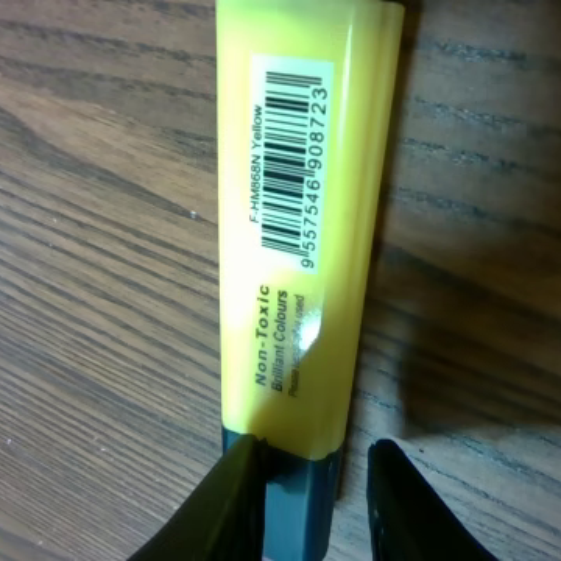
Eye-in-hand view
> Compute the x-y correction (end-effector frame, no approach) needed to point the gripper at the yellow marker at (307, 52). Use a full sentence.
The sideways and vertical offset from the gripper's axis to the yellow marker at (307, 52) is 0.2 cm left and 7.1 cm up.
